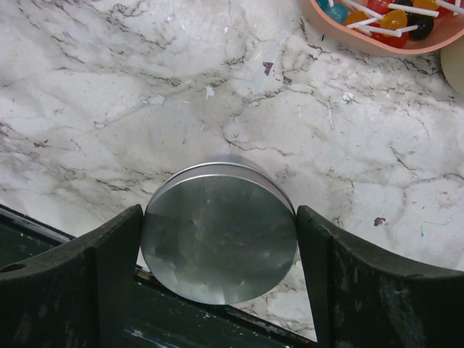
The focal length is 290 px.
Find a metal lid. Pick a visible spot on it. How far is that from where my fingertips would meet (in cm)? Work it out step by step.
Where the fingertips would meet: pixel (223, 213), depth ≈ 14.9 cm
Metal lid: pixel (220, 230), depth ≈ 13.6 cm
Ahead = object depth − fingertip depth = 13.6 − 14.9 = -1.3 cm
Right of the fingertips ≈ -0.1 cm
Down from the fingertips ≈ 0.6 cm
Straight-line distance = √(ahead² + right² + down²) = √((-1.3)² + (-0.1)² + 0.6²) = 1.4 cm
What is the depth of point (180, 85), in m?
0.21
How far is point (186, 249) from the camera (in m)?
0.14
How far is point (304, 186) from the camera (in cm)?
23.0
